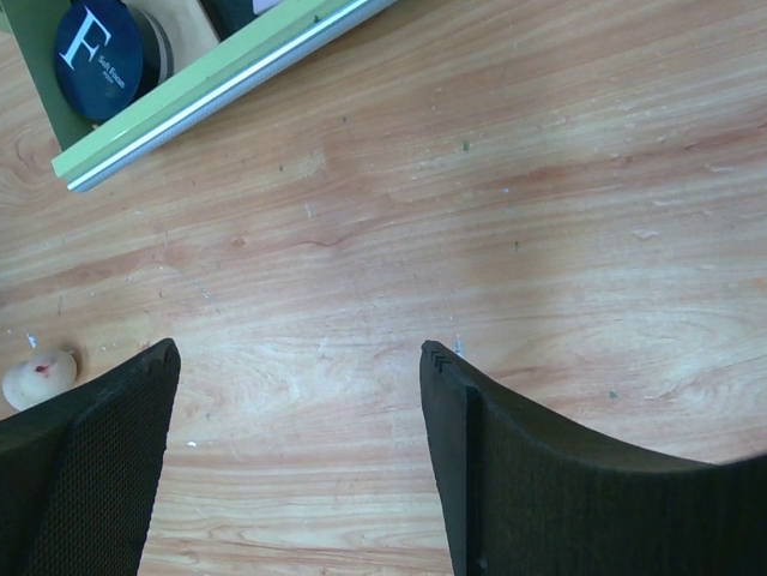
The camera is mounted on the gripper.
Q: Give the distance from the end effector fingertips to the green drawer at (302, 23). Give it in centimetres.
A: 14.2
